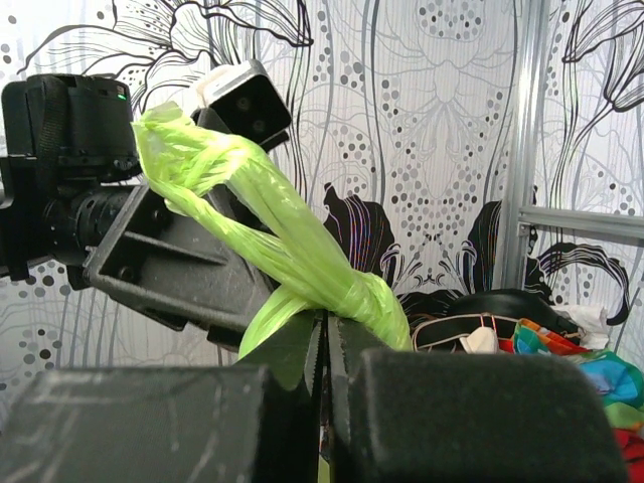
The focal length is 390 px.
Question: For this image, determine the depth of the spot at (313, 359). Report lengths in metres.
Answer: 0.081

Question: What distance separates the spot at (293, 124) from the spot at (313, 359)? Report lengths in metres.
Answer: 0.621

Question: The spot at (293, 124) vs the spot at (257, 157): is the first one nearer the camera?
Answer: no

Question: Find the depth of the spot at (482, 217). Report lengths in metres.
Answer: 0.815

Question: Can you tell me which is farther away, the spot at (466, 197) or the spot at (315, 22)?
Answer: spot at (466, 197)

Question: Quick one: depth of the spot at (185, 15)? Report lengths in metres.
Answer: 0.575

